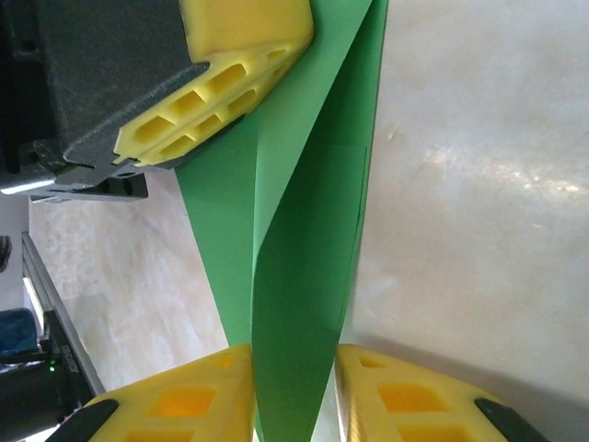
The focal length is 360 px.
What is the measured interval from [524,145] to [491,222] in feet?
0.05

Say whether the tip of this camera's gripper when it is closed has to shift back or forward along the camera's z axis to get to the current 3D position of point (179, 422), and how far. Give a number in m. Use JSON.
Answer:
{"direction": "back", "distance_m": 0.035}

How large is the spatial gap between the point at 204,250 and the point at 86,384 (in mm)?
264

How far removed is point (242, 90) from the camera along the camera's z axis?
0.10 meters

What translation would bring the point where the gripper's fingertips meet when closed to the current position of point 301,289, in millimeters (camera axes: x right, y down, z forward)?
(1, -17, 7)

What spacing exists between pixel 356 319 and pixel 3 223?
2.044 ft

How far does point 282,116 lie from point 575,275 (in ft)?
0.25

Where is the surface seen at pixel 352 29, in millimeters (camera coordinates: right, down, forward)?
(14, -48, 88)

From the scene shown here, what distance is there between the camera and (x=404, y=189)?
0.09m

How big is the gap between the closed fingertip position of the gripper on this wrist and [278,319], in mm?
13

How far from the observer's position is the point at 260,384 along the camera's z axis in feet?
0.33

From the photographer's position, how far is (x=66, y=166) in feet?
0.27

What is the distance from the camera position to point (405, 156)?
8.4 cm

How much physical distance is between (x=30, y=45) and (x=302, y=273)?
0.09 m

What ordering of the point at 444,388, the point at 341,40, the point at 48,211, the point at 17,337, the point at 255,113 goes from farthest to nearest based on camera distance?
the point at 17,337, the point at 48,211, the point at 255,113, the point at 341,40, the point at 444,388

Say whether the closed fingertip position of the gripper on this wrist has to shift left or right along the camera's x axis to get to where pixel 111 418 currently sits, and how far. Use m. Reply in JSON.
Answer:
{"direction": "left", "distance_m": 0.030}

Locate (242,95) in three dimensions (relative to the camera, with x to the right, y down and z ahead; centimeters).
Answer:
(-1.4, -3.5, 9.9)

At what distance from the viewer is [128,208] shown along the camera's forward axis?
0.712ft

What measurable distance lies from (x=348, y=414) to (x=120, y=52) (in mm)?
91

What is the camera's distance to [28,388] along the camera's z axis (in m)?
0.31

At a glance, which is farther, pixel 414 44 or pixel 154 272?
pixel 154 272

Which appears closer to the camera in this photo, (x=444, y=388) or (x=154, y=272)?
(x=444, y=388)

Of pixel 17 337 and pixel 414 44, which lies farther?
pixel 17 337

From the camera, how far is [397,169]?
86 mm

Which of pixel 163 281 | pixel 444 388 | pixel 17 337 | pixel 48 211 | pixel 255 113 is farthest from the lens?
pixel 17 337

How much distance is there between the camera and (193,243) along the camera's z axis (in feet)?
0.53

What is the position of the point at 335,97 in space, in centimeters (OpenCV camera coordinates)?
(1.1, -3.3, 9.4)
